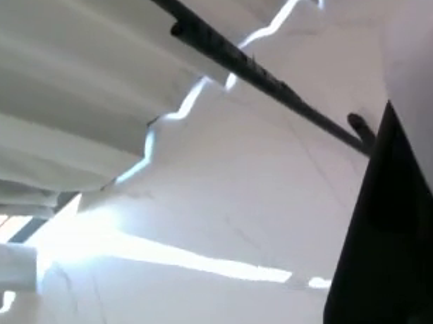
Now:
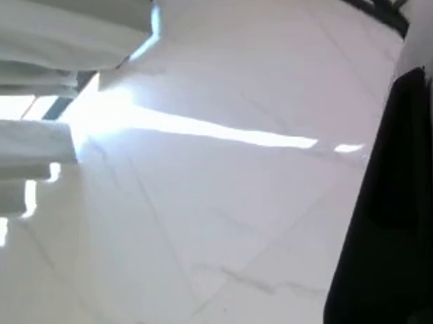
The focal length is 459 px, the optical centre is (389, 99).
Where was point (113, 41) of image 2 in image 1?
[103, 163]
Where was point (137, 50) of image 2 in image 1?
[125, 172]
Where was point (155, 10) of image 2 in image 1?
[150, 135]
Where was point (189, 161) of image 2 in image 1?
[161, 291]
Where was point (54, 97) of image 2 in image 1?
[28, 218]
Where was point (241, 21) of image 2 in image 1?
[233, 150]
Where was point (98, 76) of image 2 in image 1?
[79, 197]
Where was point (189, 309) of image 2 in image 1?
out of view
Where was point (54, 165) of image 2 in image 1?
[8, 294]
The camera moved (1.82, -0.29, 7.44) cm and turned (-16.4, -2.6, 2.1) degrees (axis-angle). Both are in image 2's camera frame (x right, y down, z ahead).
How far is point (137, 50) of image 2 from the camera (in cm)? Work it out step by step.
In image 1: (125, 172)
Lens distortion: small
With the camera's turn undone = (125, 172) rotated by (16.4, 2.6, -2.1) degrees = (154, 49)
Parallax in x = 154 - 137 = 17 px
Pixels from centre = 154 - 389 = -235 px
Depth = (focal length × move right - pixels from centre × move ahead) / parallax = (459 × 1.82 - (-235) × 7.44) / 17 = (835.38 - (-1748.4)) / 17 = 2583.78 / 17 = 152.0 cm
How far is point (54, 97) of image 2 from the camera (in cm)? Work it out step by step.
In image 1: (28, 218)
Lens distortion: too large to triangulate
Estimated depth ≈ 152.0 cm
